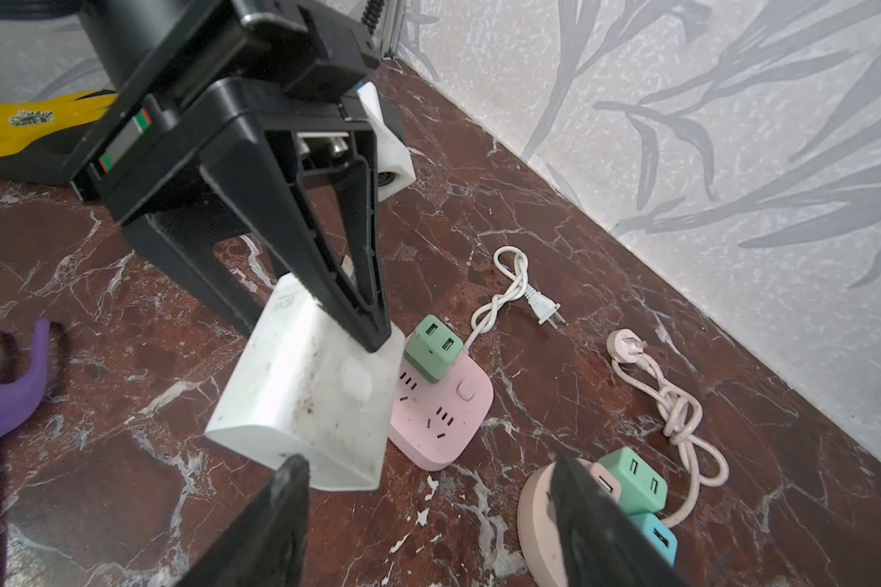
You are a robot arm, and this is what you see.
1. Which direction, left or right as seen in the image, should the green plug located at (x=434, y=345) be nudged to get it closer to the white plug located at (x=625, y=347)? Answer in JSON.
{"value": "right"}
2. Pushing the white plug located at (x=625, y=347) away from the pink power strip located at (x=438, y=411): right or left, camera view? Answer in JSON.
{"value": "right"}
